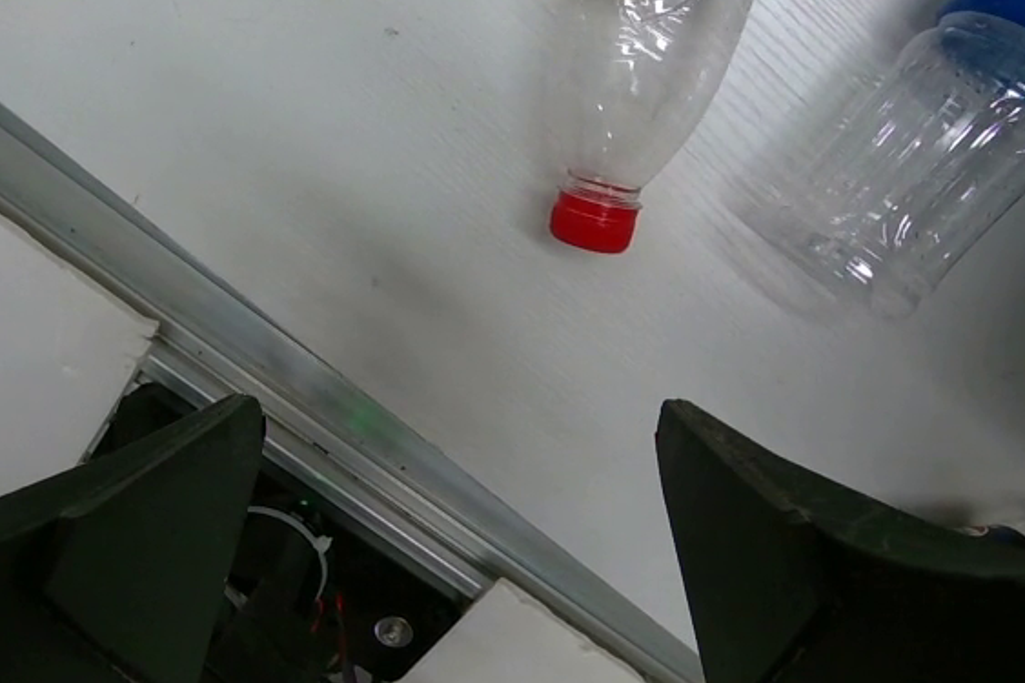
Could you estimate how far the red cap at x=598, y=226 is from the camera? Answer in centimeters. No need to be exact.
26
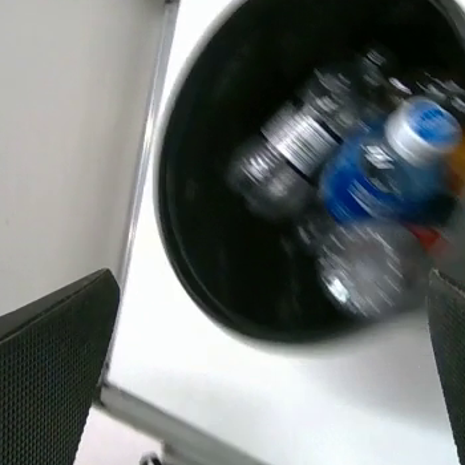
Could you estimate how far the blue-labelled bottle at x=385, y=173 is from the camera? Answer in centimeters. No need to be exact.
32
